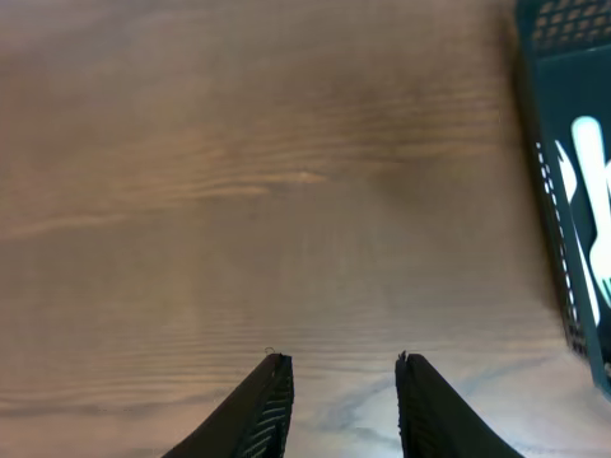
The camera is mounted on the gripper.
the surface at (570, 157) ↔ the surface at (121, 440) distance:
0.491 m.
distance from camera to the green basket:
0.284 m.
